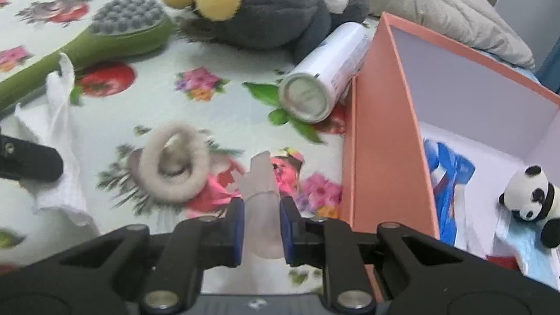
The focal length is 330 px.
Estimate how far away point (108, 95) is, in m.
0.317
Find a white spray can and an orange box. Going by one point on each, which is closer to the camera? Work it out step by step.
White spray can: at (325, 73), depth ~ 32.8 cm
Orange box: at (387, 134), depth ~ 21.5 cm
Depths: 21.5 < 32.8
Closer: orange box
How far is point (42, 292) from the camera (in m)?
0.050
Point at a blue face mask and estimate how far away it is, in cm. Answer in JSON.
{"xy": [447, 170], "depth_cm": 21.8}
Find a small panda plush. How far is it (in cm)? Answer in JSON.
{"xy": [534, 199], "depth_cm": 25.2}
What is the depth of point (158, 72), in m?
0.360
